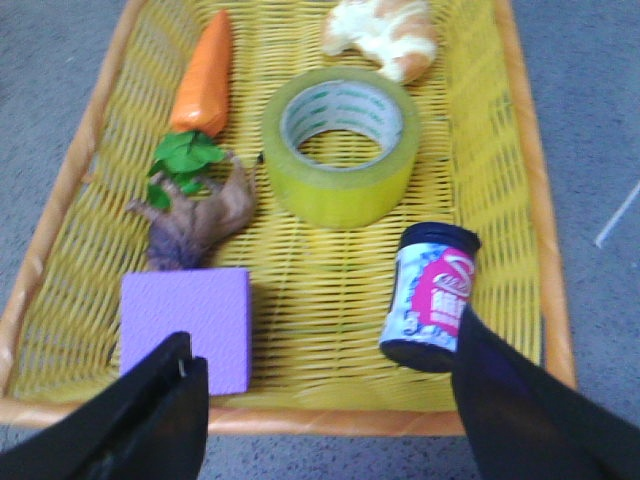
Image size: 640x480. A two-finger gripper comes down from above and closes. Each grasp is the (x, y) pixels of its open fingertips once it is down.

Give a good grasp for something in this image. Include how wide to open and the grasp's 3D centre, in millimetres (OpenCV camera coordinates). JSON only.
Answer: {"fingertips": [[249, 146], [307, 150]], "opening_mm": 43, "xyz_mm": [-28, -59, 365]}

